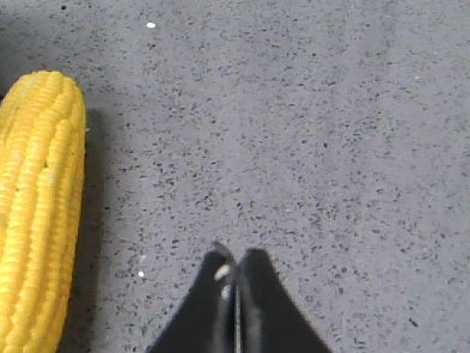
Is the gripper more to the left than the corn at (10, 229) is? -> no
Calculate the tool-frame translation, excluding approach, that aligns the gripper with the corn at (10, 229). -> left 0.086 m; down 0.043 m
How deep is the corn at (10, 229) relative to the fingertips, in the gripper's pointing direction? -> 0.101 m
